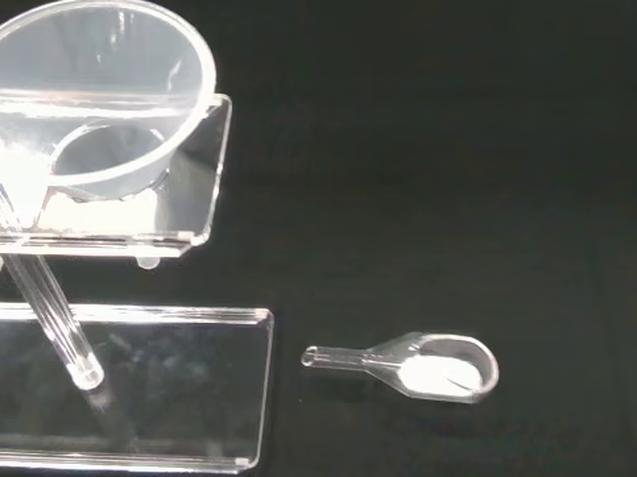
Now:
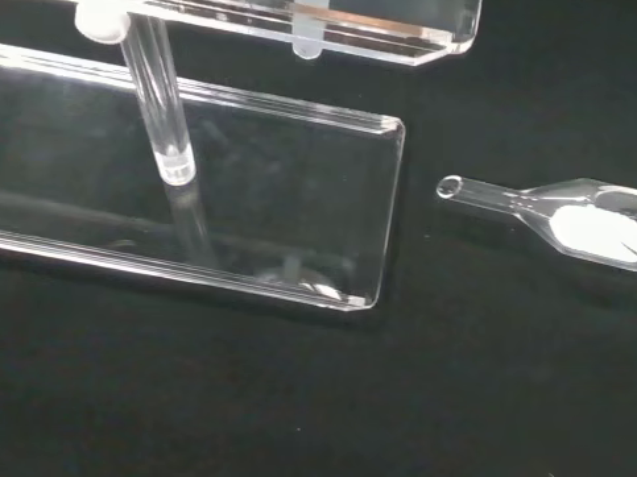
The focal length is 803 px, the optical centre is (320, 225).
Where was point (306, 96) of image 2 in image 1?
[195, 303]
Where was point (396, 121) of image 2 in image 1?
[265, 312]
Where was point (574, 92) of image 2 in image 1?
[409, 269]
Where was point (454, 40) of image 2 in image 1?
[194, 235]
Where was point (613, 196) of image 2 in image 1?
[441, 344]
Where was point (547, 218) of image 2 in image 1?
[396, 369]
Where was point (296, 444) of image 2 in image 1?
out of view
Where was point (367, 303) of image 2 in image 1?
[250, 462]
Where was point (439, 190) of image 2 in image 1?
[303, 360]
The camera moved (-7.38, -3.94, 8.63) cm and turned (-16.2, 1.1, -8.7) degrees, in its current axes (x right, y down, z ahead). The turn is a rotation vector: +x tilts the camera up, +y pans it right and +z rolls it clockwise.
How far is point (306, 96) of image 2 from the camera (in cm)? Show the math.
In image 1: (195, 303)
Lens distortion: small
Corrected for the turn = (195, 303) rotated by (16.2, -1.1, 8.7) degrees = (184, 53)
Disparity in x = 184 - 306 = -122 px
Pixels from centre = 184 - 320 = -136 px
Depth = (focal length × move right - pixels from centre × move ahead) / disparity = (803 × (-7.38) - (-136) × 8.63) / (-122) = (-5926.14 - (-1173.68)) / (-122) = -4752.46 / (-122) = 39.0 cm
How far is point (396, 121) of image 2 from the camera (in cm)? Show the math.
In image 1: (265, 312)
Lens distortion: small
Corrected for the turn = (265, 312) rotated by (16.2, -1.1, 8.7) degrees = (254, 73)
Disparity in x = 254 - 396 = -142 px
Pixels from centre = 254 - 320 = -66 px
Depth = (focal length × move right - pixels from centre × move ahead) / disparity = (803 × (-7.38) - (-66) × 8.63) / (-142) = (-5926.14 - (-569.58)) / (-142) = -5356.56 / (-142) = 37.7 cm
